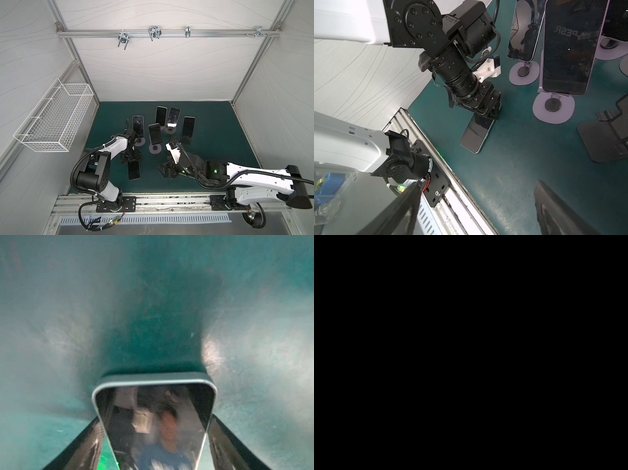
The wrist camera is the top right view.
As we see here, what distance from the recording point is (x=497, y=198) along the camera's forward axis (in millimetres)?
280

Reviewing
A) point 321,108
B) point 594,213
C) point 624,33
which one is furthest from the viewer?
point 321,108

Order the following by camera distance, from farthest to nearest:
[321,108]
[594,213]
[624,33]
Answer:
[321,108]
[624,33]
[594,213]

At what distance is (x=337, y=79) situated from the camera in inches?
17.42

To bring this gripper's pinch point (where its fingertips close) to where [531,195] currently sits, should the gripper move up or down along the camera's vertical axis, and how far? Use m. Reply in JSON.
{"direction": "down", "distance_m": 0.093}

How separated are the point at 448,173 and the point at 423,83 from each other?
42.2 centimetres

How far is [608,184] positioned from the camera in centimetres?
20.7

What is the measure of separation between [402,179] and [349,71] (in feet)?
1.300

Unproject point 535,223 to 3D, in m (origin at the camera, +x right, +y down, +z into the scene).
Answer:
(0.116, 0.177, 0.234)

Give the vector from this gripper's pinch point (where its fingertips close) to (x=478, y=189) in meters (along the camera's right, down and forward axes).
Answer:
(0.014, 0.107, 0.209)

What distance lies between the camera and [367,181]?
50.7 cm

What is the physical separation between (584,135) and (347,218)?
73.2cm

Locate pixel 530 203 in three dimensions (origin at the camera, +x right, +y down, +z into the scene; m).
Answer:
(0.114, 0.152, 0.248)

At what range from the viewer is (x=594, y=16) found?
156 mm

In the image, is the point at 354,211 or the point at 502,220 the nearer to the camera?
the point at 502,220

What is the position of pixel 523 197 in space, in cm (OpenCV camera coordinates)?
(10.4, 14.6, 25.8)

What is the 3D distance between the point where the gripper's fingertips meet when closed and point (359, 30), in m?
0.189

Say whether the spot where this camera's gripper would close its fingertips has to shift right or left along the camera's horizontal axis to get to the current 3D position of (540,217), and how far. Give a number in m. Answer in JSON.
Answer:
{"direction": "right", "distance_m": 0.039}

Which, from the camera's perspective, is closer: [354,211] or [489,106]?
[489,106]

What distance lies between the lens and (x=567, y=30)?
18.0 centimetres

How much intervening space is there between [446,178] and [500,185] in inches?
5.54

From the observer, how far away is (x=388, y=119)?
0.597 metres

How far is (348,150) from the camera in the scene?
21.9 centimetres

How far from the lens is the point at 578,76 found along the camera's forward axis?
20.5cm

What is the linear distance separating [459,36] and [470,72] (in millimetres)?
64

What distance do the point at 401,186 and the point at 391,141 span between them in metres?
0.169

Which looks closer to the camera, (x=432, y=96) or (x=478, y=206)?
(x=478, y=206)
